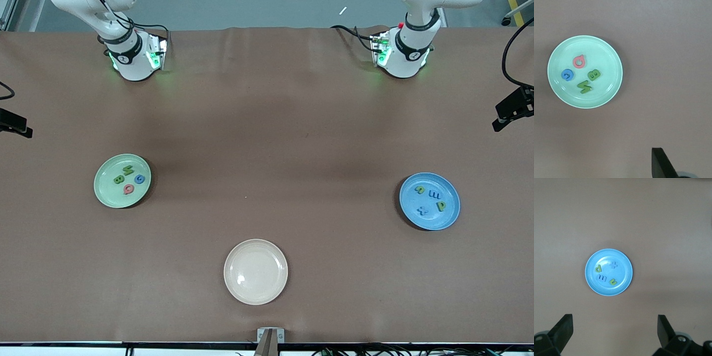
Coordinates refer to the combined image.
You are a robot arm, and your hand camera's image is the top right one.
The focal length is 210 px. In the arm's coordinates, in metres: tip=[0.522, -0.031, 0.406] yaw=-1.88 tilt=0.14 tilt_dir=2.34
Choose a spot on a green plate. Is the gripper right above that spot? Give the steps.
Green plate: at (606, 58)
Spot straight below the gripper: (608, 61)
Offset right in the picture ≈ -0.007 m
Offset up in the picture ≈ 0.007 m
Picture right, in the arm's axes = (cos(yaw), sin(yaw)) = (cos(-1.88), sin(-1.88)) = (-0.304, -0.953)
Picture up, in the arm's axes = (-sin(yaw), cos(yaw)) = (0.953, -0.304)
Move = offset right · picture right + offset up · picture up = -0.007 · (-0.304, -0.953) + 0.007 · (0.953, -0.304) = (0.009, 0.005) m
Target = tip + move = (0.522, -0.031) + (0.009, 0.005) = (0.531, -0.026) m
Distance to move = √(0.009² + 0.005²) = 0.010 m
Lined up (within 0.02 m)? 0.010 < 0.02, so yes
